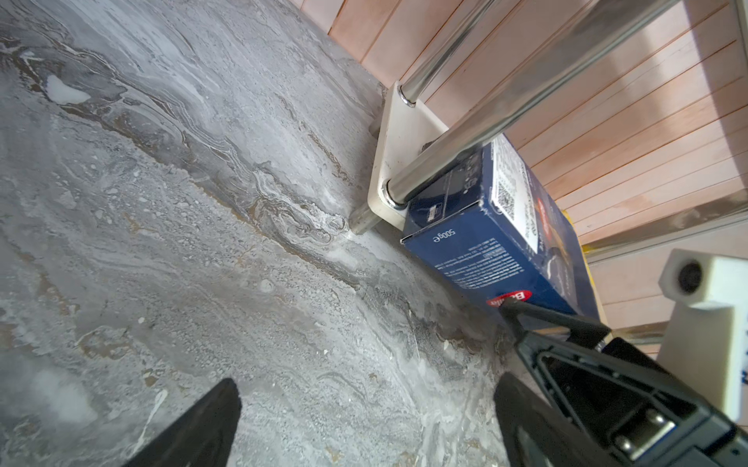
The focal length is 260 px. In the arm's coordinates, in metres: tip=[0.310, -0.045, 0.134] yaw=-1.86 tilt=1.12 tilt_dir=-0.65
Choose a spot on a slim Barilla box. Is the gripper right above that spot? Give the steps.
Slim Barilla box: pixel (489, 229)
Spot straight below the gripper: (266, 394)
Offset right in the image ≈ 0.089 m
Offset up in the image ≈ 0.088 m
Image right, in the arm's axes = (cos(yaw), sin(yaw)) = (cos(-1.86), sin(-1.86)) = (-0.285, -0.958)
Image up, in the arm's axes = (-sin(yaw), cos(yaw)) = (0.958, -0.285)
Move = offset right * image right + offset up * image up = 0.089 * (-0.285, -0.958) + 0.088 * (0.958, -0.285) = (0.059, -0.110) m
New position = tip + move = (0.310, -0.045) + (0.059, -0.110) = (0.369, -0.155) m
Distance to move = sqrt(0.059^2 + (-0.110)^2) = 0.125 m
Lined up (within 0.02 m)? 0.125 >= 0.02, so no
